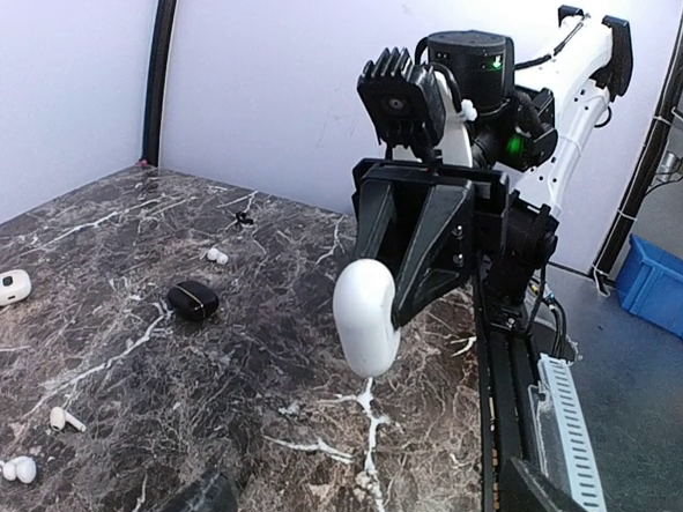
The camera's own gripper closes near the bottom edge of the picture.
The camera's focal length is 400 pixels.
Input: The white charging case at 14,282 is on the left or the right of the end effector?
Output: left
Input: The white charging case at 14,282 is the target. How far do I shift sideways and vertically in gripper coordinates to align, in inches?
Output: left 14.7 / down 1.7
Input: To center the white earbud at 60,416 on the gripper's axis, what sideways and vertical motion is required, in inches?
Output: left 9.1 / down 4.0
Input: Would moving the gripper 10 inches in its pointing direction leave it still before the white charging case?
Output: nope
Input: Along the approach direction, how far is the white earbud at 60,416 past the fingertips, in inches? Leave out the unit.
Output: 4.1
